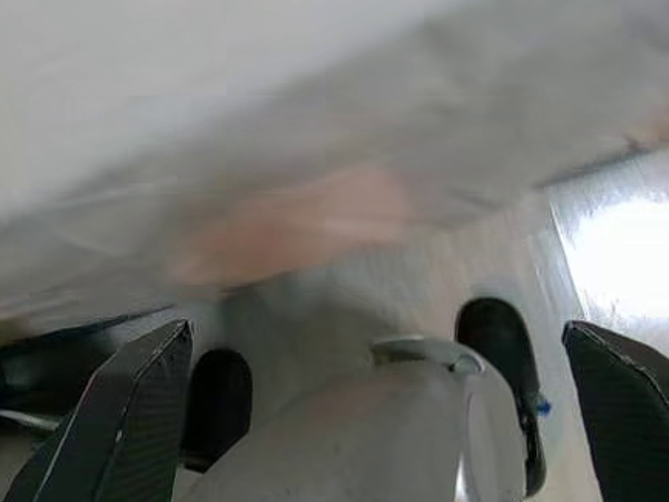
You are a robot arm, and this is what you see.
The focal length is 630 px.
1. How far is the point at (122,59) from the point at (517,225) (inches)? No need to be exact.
About 19 in apart.
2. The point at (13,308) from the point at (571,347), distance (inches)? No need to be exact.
My estimate is 12 in.
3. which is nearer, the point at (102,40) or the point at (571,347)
The point at (571,347) is closer to the camera.
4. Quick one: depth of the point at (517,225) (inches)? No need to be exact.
Depth: 24 in.
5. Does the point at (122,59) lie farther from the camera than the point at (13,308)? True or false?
false
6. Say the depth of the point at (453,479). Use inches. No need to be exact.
Roughly 8 in.
